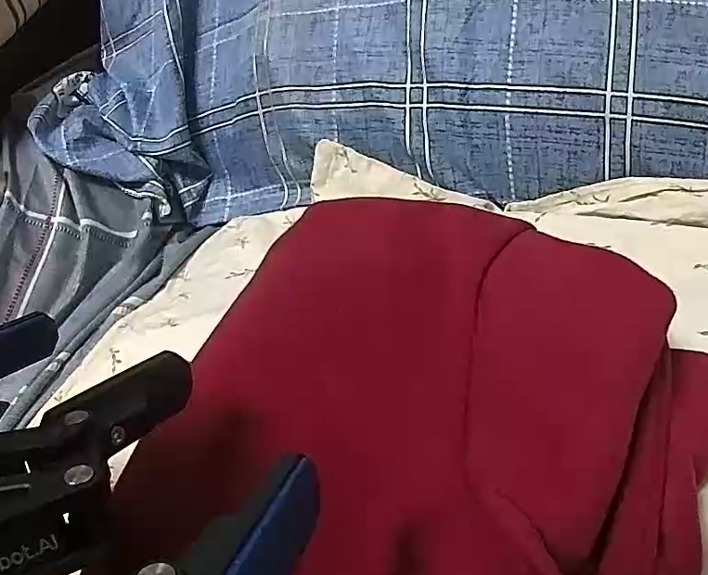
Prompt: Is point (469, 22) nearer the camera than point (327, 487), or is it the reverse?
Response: point (327, 487)

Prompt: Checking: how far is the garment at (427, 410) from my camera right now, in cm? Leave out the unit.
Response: 17.6

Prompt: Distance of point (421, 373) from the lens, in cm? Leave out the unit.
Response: 18.9

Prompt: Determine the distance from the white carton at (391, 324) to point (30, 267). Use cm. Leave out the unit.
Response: not in view

